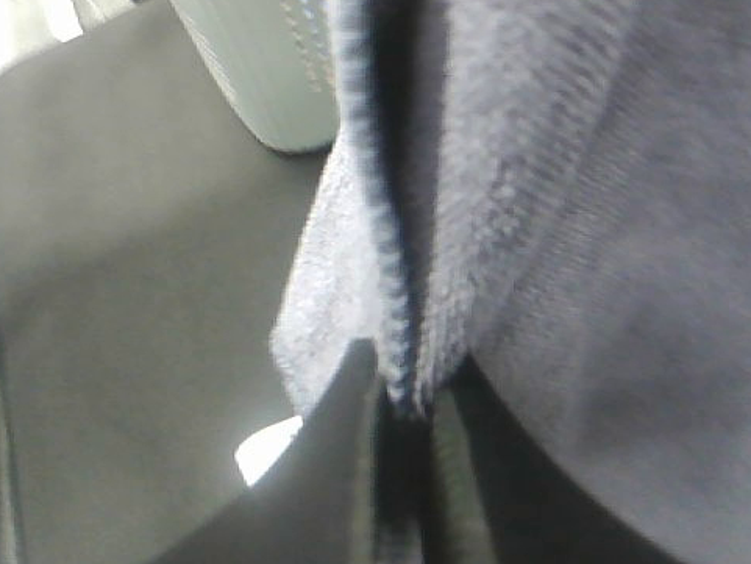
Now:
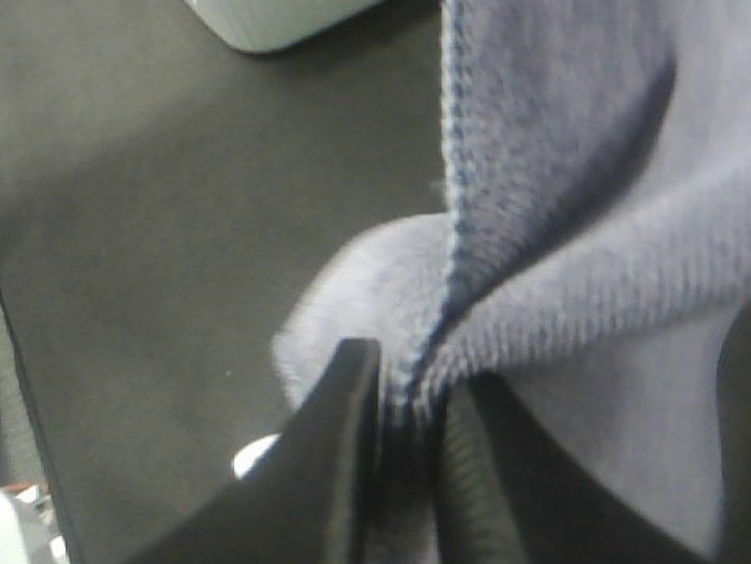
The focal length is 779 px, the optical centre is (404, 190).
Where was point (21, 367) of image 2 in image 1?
[12, 462]
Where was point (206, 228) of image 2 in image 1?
[217, 328]
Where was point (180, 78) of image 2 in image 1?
[210, 173]
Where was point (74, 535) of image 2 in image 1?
out of view
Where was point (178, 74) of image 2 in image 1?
[209, 168]
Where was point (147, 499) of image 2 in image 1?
out of view
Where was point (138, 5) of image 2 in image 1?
[179, 99]
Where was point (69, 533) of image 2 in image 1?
out of view
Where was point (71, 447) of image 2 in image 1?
[49, 555]
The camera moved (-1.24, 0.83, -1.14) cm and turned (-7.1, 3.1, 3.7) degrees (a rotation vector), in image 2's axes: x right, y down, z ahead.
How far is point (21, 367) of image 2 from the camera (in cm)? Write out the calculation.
In image 1: (12, 462)
Lens distortion: small
Corrected for the turn = (12, 462) rotated by (7.1, -3.1, -3.7) degrees = (-11, 389)
Parallax in x = -11 - 21 = -32 px
Pixels from centre = -11 - 404 = -415 px
Depth = (focal length * move right - pixels from centre * move ahead) / parallax = (779 * (-1.24) - (-415) * (-1.14)) / (-32) = (-965.96 - 473.1) / (-32) = -1439.06 / (-32) = 45.0 cm
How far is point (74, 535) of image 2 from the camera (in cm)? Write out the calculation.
In image 1: out of view, so can't triangulate
Depth by eye ≈ 38.3 cm
